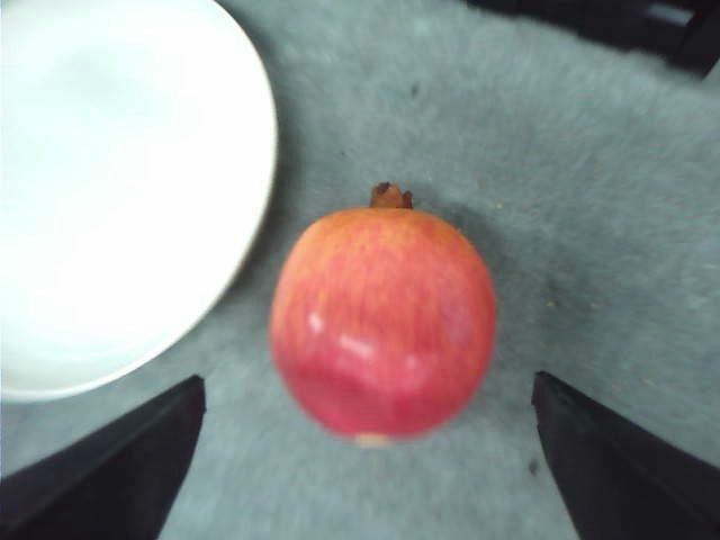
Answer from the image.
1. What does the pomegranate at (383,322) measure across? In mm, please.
My estimate is 73 millimetres.
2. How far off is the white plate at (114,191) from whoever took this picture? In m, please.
It's roughly 0.248 metres from the lens.
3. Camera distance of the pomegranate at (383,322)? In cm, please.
The pomegranate at (383,322) sits about 14.3 centimetres away.
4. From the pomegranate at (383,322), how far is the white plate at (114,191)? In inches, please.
approx 6.8 inches
